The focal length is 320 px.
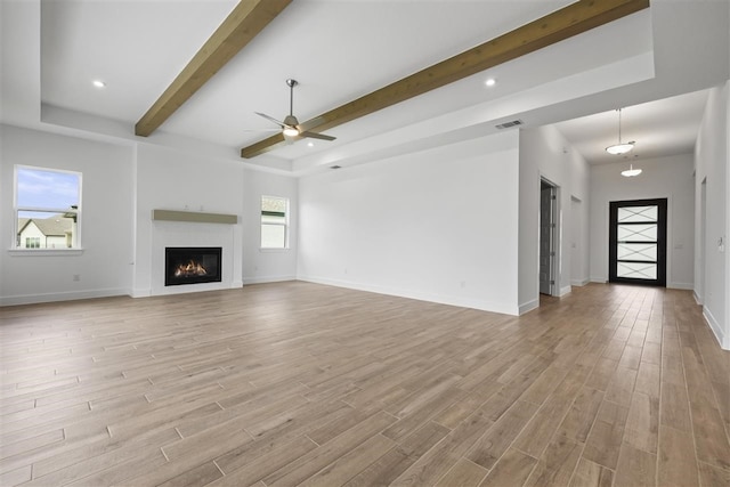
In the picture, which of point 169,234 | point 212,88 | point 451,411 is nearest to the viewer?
point 451,411

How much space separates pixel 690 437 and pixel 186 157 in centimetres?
805

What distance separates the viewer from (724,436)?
1.86m

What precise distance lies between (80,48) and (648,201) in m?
12.0

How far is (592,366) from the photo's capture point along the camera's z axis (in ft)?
9.47

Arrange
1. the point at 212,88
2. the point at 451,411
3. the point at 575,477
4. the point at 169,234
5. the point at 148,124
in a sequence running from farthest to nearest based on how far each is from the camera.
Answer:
the point at 169,234 > the point at 148,124 > the point at 212,88 > the point at 451,411 > the point at 575,477

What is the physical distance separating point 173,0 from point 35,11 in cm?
110

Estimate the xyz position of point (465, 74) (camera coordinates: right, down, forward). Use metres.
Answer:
(1.15, -1.92, 3.66)

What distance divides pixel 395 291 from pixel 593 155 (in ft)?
21.7

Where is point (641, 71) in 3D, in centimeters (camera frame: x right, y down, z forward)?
(289, -180, 336)

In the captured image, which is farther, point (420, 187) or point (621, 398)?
point (420, 187)

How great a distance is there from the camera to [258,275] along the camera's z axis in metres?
8.37

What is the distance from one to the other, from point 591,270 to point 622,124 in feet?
15.9

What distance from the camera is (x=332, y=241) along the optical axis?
26.8 feet

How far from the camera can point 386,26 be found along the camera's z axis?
310 cm

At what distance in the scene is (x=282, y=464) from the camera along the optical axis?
1583 mm

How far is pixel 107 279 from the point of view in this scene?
6164 mm

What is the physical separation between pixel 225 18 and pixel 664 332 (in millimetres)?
6085

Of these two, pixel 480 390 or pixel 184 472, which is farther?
pixel 480 390

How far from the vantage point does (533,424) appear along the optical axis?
6.44 feet

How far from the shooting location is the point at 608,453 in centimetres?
170

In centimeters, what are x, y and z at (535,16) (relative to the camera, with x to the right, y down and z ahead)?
(155, -206, 291)

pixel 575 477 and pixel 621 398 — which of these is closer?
pixel 575 477
